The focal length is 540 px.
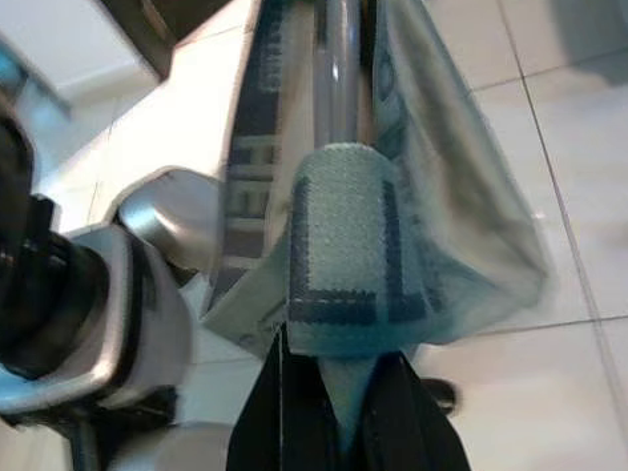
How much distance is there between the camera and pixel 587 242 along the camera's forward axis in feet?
2.838

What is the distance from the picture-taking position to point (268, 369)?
0.253ft

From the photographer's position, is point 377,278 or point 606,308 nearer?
point 377,278

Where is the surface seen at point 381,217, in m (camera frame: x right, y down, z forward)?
(0.010, -0.003, 0.079)

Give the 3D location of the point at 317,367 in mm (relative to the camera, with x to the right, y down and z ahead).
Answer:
(0, 18, 74)

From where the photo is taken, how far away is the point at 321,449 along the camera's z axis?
6.7 centimetres

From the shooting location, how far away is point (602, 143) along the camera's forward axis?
92.8 centimetres

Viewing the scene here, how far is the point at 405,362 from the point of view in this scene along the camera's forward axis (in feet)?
0.251

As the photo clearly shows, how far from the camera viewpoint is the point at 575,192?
90.5 centimetres

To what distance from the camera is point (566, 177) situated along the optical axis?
3.023ft

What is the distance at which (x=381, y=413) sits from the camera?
0.071m

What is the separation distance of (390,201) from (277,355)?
0.027 meters

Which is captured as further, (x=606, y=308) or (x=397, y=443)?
(x=606, y=308)

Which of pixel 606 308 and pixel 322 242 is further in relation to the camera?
pixel 606 308

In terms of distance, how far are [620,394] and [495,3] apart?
0.816 metres

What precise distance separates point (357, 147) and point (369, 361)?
0.031 metres

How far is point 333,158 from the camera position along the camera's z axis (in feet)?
0.259

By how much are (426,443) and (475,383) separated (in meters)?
0.811

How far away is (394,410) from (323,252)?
24 millimetres

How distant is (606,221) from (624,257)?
0.209ft

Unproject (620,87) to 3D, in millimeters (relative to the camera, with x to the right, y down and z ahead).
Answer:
(526, -255, 966)
